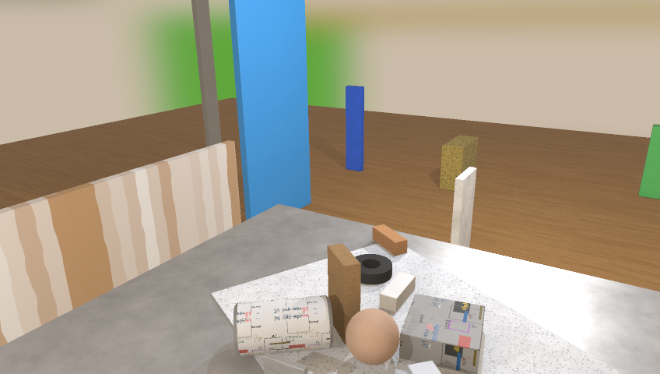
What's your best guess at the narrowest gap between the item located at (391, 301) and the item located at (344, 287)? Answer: 5.7 centimetres.
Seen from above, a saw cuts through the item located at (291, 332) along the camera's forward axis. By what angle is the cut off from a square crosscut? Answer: 7 deg.
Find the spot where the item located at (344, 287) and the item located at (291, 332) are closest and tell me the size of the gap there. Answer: 0.8 centimetres.
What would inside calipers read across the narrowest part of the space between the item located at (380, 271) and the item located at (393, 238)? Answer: 4.3 centimetres.
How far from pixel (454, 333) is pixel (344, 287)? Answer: 14.6 centimetres.
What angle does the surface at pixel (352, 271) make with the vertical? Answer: 0 deg.
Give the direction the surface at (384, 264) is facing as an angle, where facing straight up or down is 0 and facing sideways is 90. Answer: 1 deg.
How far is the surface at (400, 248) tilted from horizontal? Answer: 90 deg.
